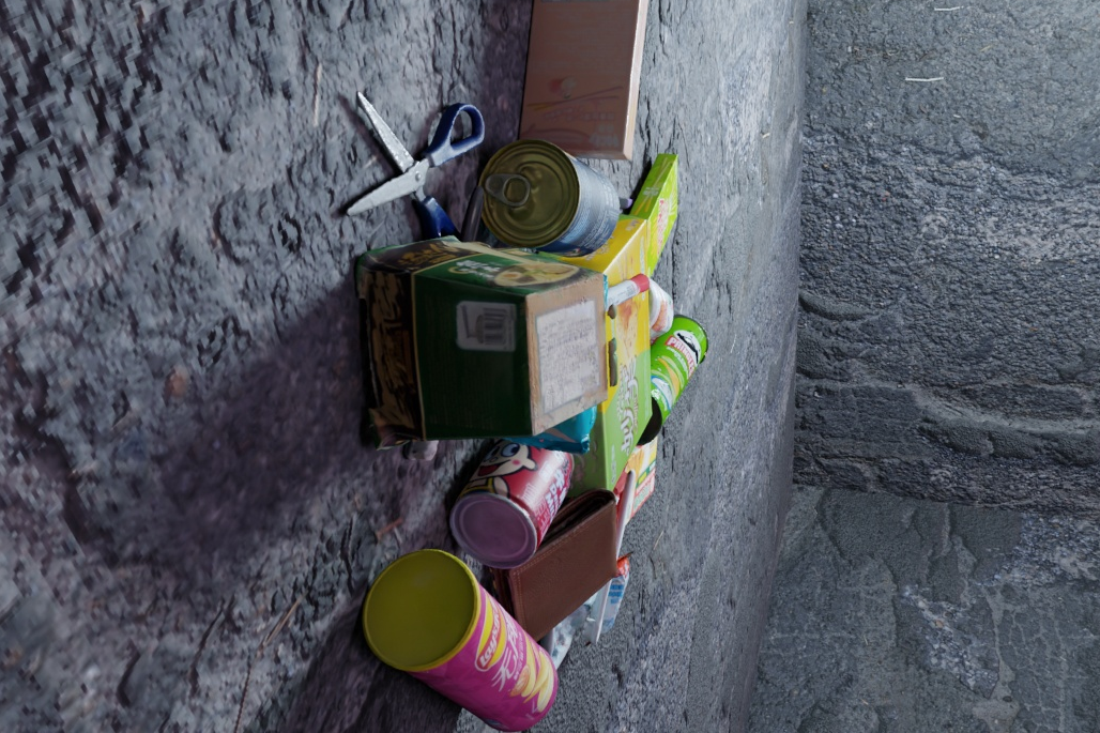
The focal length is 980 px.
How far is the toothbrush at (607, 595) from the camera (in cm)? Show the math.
Edges: (636, 475), (593, 645)
Physical span parallel to the image plane ≈ 17.1 cm
Apparent span = √((636 - 593)² + (645 - 475)²) = 175 px
Distance = focal length × physical span / apparent span = 980 × 17.1 / 175 = 95.8 cm
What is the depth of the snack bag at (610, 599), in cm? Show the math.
Edges: (625, 554), (591, 644)
Physical span parallel to the image plane ≈ 9.8 cm
Apparent span = √((625 - 591)² + (644 - 554)²) = 96 px
Distance = focal length × physical span / apparent span = 980 × 9.8 / 96 = 100.0 cm
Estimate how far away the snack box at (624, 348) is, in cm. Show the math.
Edges: (621, 214), (619, 479)
Physical span parallel to the image plane ≈ 23.2 cm
Apparent span = √((621 - 619)² + (479 - 214)²) = 265 px
Distance = focal length × physical span / apparent span = 980 × 23.2 / 265 = 85.8 cm
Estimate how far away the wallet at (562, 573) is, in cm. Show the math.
Edges: (505, 608), (617, 504)
Physical span parallel to the image plane ≈ 12.7 cm
Apparent span = √((617 - 505)² + (608 - 504)²) = 153 px
Distance = focal length × physical span / apparent span = 980 × 12.7 / 153 = 81.3 cm
